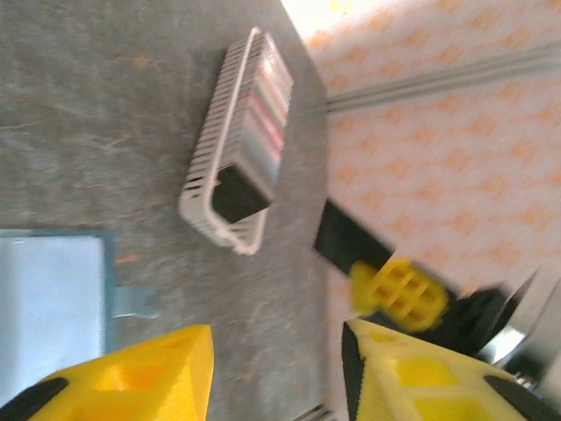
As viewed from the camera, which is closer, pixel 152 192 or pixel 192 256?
pixel 152 192

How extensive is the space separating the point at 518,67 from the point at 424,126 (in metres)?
0.22

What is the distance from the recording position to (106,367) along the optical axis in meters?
0.07

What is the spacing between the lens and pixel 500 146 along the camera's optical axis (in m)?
0.73

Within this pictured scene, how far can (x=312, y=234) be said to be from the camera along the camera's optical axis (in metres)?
0.67

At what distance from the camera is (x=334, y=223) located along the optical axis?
9.63 inches

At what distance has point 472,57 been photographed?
0.76 meters

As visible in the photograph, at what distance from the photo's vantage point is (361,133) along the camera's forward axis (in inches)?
34.46

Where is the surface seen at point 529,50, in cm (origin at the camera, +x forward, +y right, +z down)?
(72.5, 53.6, -34.1)

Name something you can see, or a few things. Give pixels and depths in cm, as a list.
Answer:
- tray [210, 175]: 31.0 cm

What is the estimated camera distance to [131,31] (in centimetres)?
29.2

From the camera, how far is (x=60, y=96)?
228 millimetres

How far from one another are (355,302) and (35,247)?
0.21 metres

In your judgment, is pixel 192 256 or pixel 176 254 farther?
pixel 192 256

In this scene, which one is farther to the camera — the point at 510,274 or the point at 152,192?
the point at 510,274

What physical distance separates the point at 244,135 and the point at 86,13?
0.16 m

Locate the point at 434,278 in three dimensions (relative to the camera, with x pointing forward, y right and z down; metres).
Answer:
(0.235, 0.108, 0.046)

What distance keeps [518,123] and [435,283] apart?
0.68 m
